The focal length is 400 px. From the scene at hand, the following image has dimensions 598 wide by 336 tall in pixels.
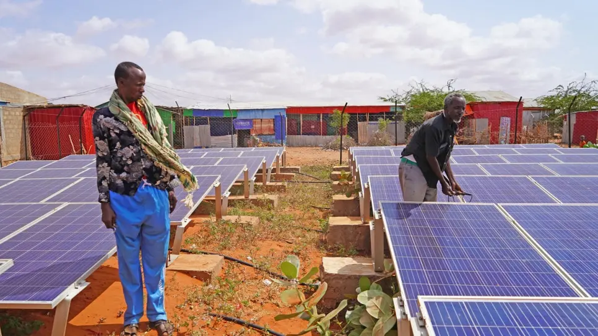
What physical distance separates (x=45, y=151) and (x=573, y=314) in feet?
77.5

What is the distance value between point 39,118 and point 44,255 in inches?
801

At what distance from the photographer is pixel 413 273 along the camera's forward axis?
2.86 meters

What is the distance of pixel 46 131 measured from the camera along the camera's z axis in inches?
808

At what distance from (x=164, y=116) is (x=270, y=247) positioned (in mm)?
23119

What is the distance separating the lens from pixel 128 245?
320cm

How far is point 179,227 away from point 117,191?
2068mm

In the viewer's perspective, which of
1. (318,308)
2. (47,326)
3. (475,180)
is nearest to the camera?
(47,326)

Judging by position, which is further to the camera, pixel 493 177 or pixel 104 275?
pixel 493 177

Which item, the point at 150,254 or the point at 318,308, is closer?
the point at 150,254

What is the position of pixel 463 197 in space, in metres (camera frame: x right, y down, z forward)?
(2.29, 0.40, 5.51)

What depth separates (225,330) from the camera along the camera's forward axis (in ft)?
12.2

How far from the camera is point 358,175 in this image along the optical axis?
789cm

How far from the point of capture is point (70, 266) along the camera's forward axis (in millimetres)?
3393

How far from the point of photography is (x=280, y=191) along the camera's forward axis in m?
10.8

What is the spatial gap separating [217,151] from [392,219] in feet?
33.7

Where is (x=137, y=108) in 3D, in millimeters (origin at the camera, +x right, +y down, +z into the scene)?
(-1352, -498, 3332)

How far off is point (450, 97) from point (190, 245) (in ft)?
14.3

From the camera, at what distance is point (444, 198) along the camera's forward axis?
547 cm

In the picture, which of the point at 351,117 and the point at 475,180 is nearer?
the point at 475,180

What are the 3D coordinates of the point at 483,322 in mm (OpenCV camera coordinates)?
(944, 790, 2037)

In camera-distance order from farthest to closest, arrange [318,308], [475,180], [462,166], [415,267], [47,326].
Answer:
[462,166], [475,180], [318,308], [47,326], [415,267]

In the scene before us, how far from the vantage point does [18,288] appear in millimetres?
3076
